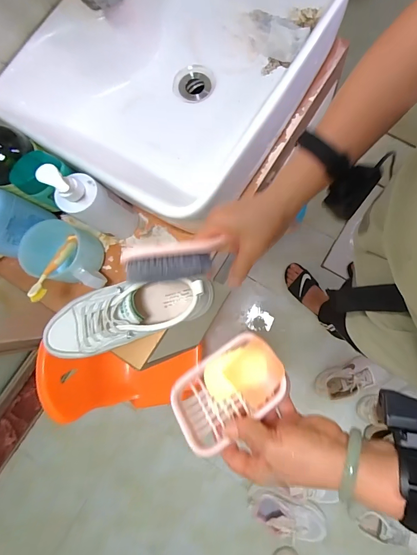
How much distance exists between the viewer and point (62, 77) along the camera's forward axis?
20.25 inches

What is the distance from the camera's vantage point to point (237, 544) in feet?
3.884

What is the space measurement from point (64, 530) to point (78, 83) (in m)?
1.286

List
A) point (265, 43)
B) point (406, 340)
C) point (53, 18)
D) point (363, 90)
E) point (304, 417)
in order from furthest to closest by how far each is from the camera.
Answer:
point (265, 43) → point (53, 18) → point (304, 417) → point (406, 340) → point (363, 90)

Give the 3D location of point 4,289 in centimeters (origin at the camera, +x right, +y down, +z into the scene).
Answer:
(-44.3, 1.0, 85.1)

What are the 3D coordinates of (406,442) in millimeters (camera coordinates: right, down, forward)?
(186, 148, 298)

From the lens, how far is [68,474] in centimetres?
124.4

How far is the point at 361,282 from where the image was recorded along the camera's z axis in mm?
363

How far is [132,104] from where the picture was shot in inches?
22.81

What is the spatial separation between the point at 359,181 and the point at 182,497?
4.051 ft

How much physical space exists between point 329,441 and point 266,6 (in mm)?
760

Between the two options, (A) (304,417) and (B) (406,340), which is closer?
(B) (406,340)

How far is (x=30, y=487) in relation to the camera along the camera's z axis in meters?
1.230

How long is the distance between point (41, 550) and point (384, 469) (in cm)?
127.2

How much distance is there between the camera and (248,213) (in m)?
0.344

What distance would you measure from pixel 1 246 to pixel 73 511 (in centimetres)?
106.1

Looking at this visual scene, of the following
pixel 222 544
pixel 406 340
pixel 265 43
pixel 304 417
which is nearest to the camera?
pixel 406 340

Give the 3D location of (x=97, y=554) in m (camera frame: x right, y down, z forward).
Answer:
(-0.304, 0.815, 1.211)

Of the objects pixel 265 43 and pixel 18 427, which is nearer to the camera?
pixel 265 43

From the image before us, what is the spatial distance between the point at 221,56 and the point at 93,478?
1.300 m

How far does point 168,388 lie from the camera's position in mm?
1041

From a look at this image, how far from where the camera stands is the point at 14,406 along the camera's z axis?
133.2 centimetres

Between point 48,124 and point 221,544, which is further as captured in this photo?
point 221,544
